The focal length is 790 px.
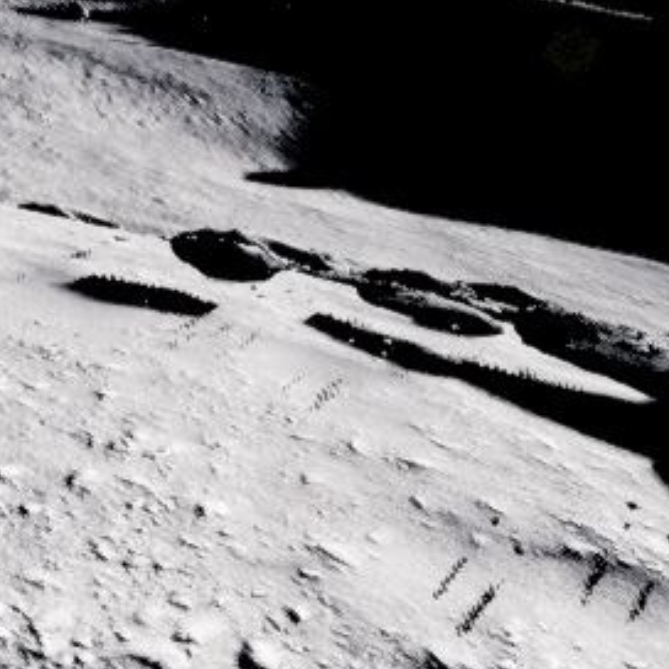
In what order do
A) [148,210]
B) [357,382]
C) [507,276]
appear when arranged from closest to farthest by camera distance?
[357,382] < [148,210] < [507,276]

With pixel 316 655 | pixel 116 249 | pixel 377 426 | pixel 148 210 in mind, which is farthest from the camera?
pixel 148 210

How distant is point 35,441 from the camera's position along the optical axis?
8.52 ft

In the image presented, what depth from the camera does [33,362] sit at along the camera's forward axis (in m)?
3.32

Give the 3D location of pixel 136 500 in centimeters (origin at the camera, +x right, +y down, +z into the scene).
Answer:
(-51, 41, 237)

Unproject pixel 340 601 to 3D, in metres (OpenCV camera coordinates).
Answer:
(0.04, 0.62, 2.11)

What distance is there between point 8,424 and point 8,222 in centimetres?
455

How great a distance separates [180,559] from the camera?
2.13m

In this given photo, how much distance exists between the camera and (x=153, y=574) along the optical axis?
2.04 meters

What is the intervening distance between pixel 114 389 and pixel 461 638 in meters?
1.69

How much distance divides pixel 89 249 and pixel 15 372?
3354 millimetres

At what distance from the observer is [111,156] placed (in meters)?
52.6

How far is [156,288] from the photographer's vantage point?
5.39 meters

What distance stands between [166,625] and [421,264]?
39896 mm

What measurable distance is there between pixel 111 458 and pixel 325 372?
1.85 meters

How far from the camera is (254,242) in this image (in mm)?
10584

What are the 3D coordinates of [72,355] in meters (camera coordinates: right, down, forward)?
(-1.05, 0.04, 3.53)

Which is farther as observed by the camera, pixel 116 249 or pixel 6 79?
pixel 6 79

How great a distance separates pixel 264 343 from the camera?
464cm

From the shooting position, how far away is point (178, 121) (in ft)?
228

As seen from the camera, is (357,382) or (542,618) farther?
(357,382)

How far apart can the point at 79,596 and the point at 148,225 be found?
36568mm

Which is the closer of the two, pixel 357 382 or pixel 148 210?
pixel 357 382
